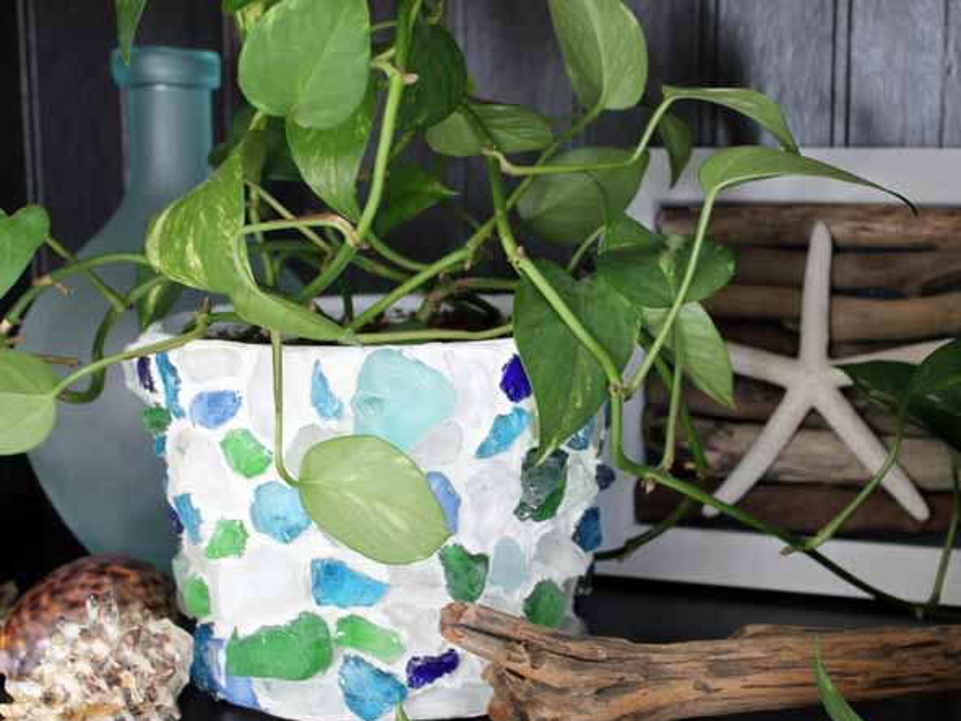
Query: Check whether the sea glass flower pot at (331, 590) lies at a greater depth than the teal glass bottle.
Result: no
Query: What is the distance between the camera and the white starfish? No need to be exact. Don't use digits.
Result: thirty-seven inches
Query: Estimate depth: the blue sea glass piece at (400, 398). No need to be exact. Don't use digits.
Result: twenty-nine inches
